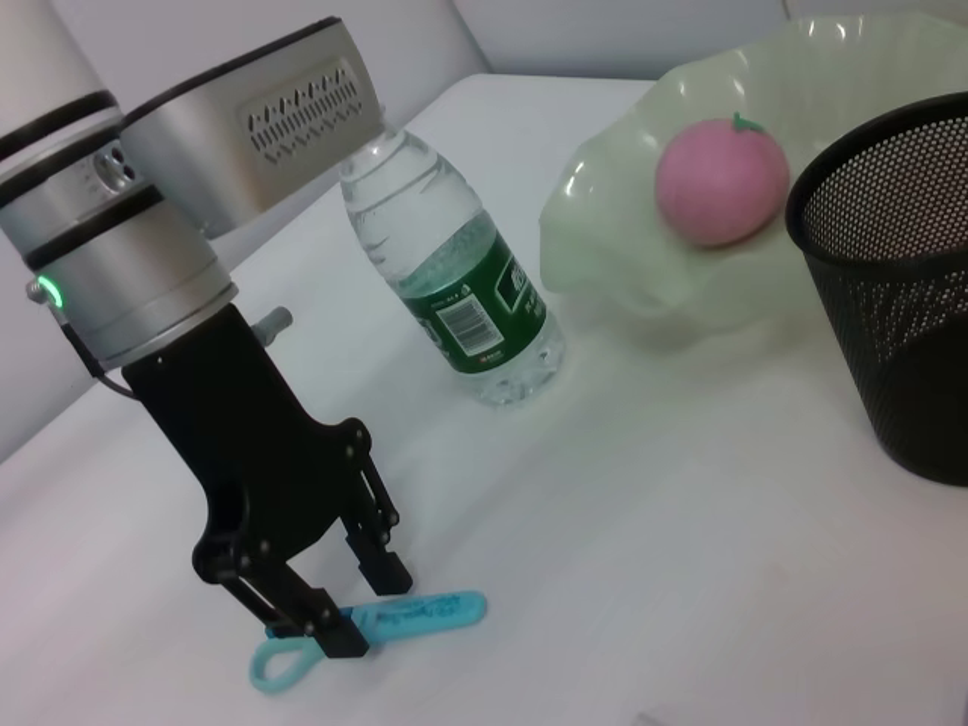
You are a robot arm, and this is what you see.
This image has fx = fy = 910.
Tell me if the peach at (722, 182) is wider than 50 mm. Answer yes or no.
Yes
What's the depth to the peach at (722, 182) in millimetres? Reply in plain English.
443 mm, roughly.
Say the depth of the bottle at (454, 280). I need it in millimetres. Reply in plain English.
The depth is 427 mm.
